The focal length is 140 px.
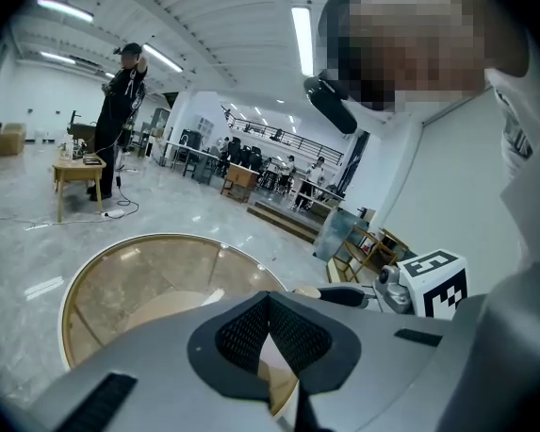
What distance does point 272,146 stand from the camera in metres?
4.392

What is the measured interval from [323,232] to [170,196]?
2.367 m

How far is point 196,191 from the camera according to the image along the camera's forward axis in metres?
2.561

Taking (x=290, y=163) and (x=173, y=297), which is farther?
(x=290, y=163)

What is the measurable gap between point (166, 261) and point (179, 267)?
0.192 ft

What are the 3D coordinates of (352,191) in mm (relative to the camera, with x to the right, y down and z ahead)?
(2001, -590, 3174)

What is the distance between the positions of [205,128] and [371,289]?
5.557 m

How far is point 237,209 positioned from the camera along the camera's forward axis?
2559 mm

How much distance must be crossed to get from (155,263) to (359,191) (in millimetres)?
3361

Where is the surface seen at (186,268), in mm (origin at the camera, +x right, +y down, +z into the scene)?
(-331, 206, 491)

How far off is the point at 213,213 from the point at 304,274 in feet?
4.766

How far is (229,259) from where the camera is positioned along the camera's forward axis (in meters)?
0.559

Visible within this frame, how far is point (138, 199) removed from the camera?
134.7 cm

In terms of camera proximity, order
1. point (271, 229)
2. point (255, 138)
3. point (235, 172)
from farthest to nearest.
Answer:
point (255, 138) > point (235, 172) > point (271, 229)

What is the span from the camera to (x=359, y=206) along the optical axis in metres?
2.424

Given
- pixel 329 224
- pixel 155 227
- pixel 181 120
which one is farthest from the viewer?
pixel 181 120

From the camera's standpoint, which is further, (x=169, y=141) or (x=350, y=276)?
(x=169, y=141)

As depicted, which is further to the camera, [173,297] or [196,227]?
[196,227]

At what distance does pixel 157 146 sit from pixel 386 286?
519.1cm

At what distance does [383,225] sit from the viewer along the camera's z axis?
164.9 cm

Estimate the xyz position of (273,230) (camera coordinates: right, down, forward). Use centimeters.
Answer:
(6.2, 23.9, 231.3)

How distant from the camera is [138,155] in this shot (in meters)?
3.289

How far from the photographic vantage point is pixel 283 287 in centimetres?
45.6
